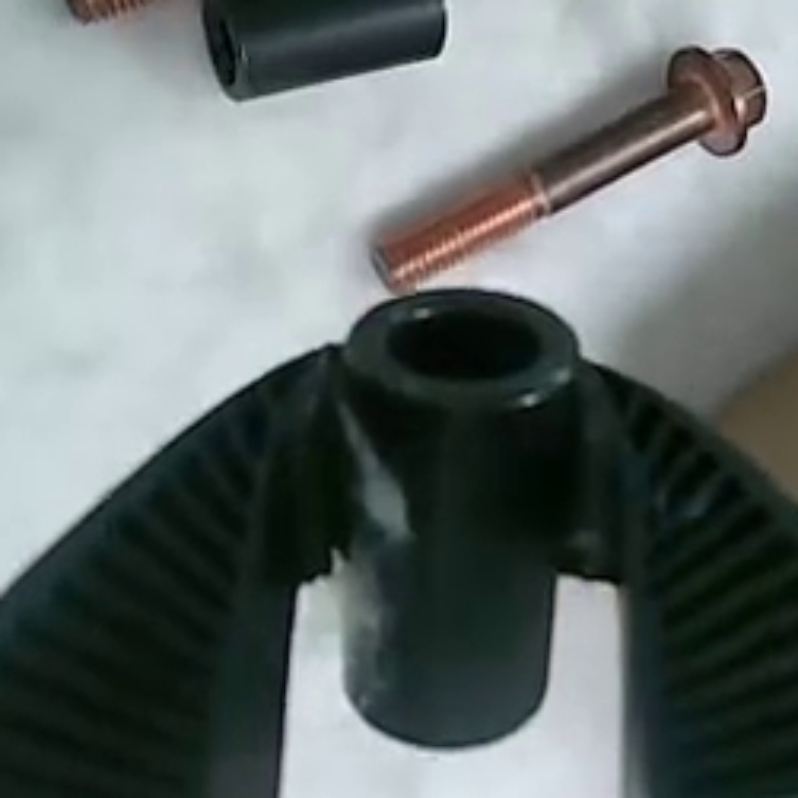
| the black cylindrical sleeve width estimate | 0.019 m |
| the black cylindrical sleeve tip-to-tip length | 0.041 m |
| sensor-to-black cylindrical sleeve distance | 0.120 m |
